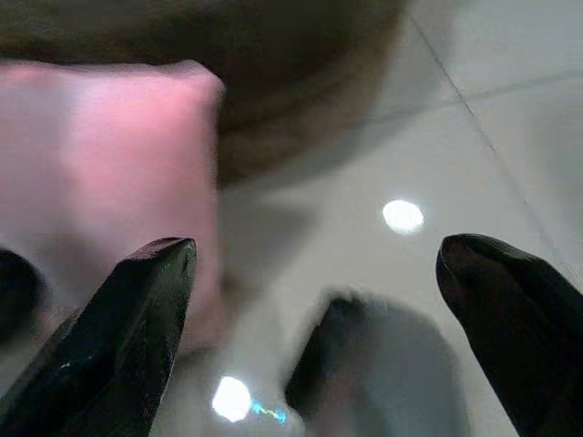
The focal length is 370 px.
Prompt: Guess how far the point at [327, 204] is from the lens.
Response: 0.583 meters from the camera.

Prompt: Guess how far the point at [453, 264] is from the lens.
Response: 0.096 meters from the camera.

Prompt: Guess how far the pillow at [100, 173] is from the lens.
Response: 0.252 meters from the camera.

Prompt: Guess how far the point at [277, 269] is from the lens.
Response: 0.545 meters from the camera.

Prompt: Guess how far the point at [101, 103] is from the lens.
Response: 0.237 meters from the camera.

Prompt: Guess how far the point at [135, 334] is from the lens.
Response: 0.063 meters from the camera.

